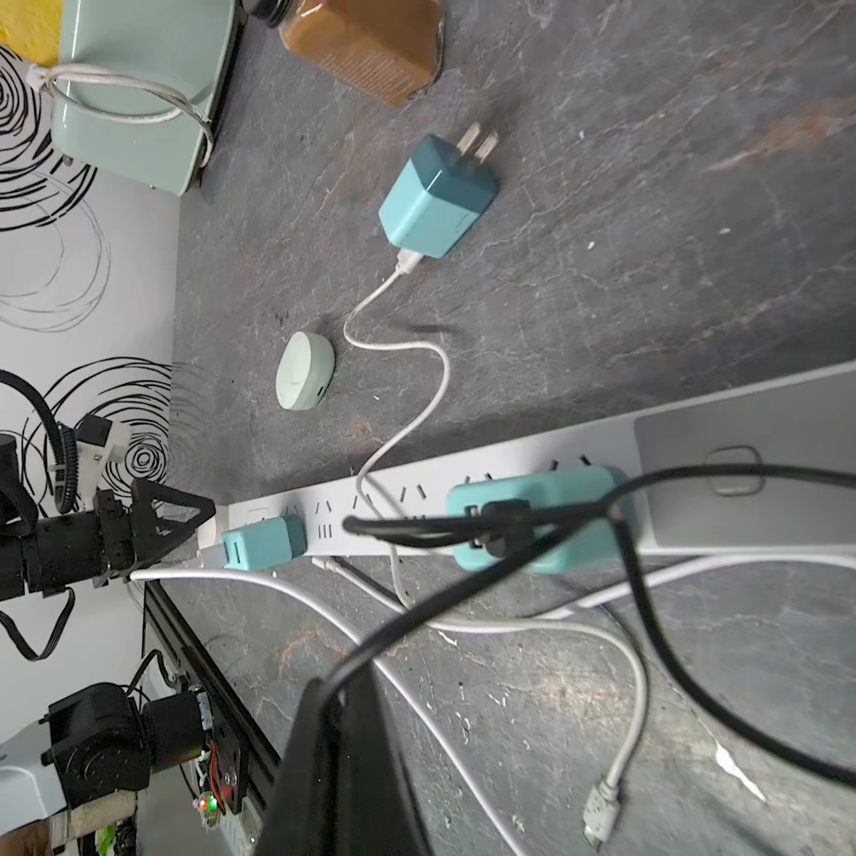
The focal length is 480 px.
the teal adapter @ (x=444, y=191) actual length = 0.07m.
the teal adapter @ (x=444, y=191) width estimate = 0.04m.
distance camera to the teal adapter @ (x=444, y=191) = 0.23m.
